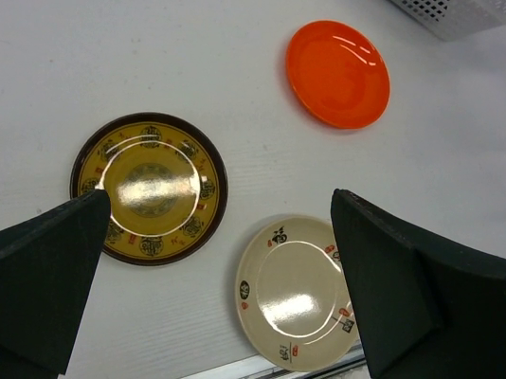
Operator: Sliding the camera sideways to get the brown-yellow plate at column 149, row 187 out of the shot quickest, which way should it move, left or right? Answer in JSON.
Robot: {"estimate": "right"}
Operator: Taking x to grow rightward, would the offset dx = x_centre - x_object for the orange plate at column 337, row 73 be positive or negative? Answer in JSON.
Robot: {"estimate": "negative"}
